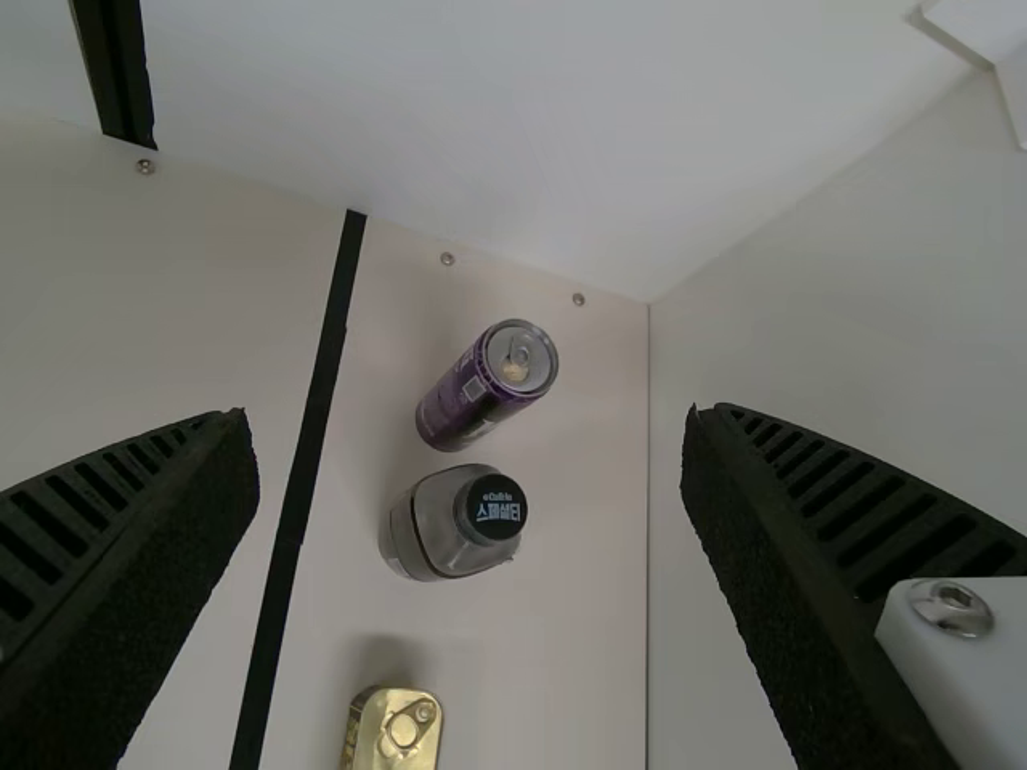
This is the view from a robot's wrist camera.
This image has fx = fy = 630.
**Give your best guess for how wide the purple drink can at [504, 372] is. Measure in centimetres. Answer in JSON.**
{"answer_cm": 5.4}

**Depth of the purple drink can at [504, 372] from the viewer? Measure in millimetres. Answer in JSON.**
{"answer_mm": 402}

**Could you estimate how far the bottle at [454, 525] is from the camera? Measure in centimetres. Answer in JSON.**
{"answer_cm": 35.9}

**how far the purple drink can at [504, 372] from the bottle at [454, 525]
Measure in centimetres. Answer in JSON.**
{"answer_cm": 10.1}

